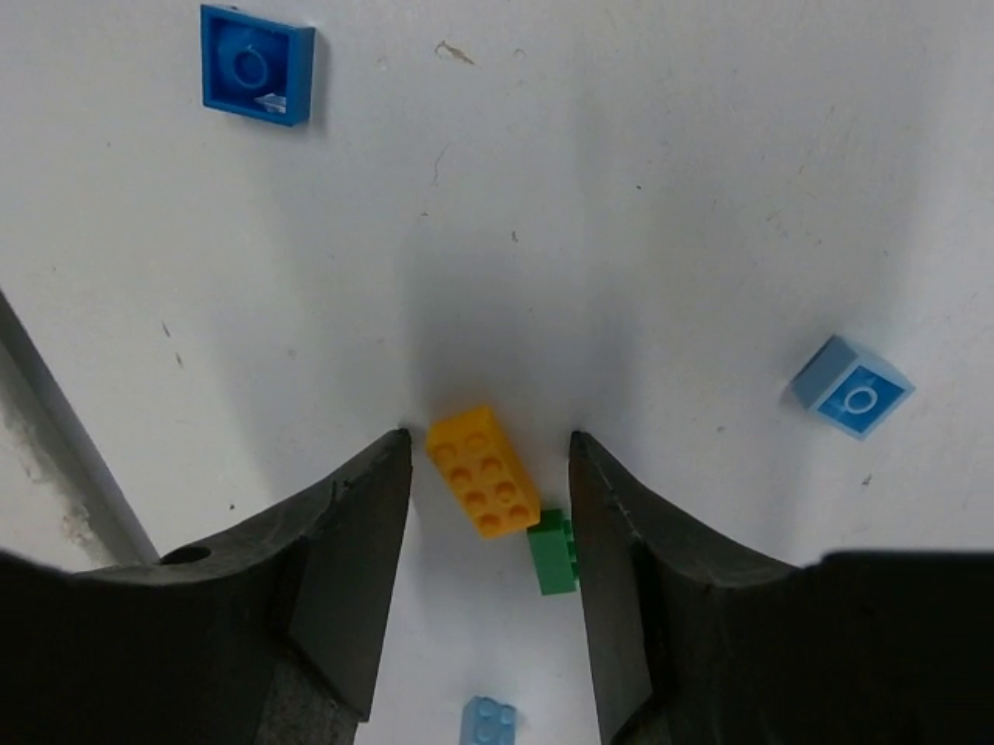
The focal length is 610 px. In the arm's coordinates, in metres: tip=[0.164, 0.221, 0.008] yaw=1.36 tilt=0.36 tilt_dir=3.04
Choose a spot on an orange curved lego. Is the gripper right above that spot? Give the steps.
Orange curved lego: pixel (471, 450)
Where the gripper would land: (487, 445)
Error right in the image ≈ -0.003 m
Error up in the image ≈ 0.004 m
Image right, in the arm's axes = (cos(yaw), sin(yaw)) = (cos(1.36), sin(1.36)) = (0.209, 0.978)
Image up, in the arm's axes = (-sin(yaw), cos(yaw)) = (-0.978, 0.209)
Move = error right × image right + error up × image up = -0.003 × (0.209, 0.978) + 0.004 × (-0.978, 0.209) = (-0.005, -0.002) m
Goal = tip + move = (0.164, 0.221) + (-0.005, -0.002) = (0.159, 0.219) m
Length of the move = √((-0.005)² + (-0.002)²) = 0.005 m
Lined up (within 0.02 m)? 0.005 < 0.02, so yes
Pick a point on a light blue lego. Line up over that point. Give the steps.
Light blue lego: pixel (850, 387)
Where the gripper would land: (487, 445)
Error right in the image ≈ 0.077 m
Error up in the image ≈ 0.025 m
Image right, in the arm's axes = (cos(yaw), sin(yaw)) = (cos(1.36), sin(1.36)) = (0.209, 0.978)
Image up, in the arm's axes = (-sin(yaw), cos(yaw)) = (-0.978, 0.209)
Move = error right × image right + error up × image up = 0.077 × (0.209, 0.978) + 0.025 × (-0.978, 0.209) = (-0.008, 0.081) m
Goal = tip + move = (0.164, 0.221) + (-0.008, 0.081) = (0.156, 0.302) m
Length of the move = √((-0.008)² + 0.081²) = 0.081 m
Lined up before the move (within 0.02 m)? 0.081 ≥ 0.02, so no
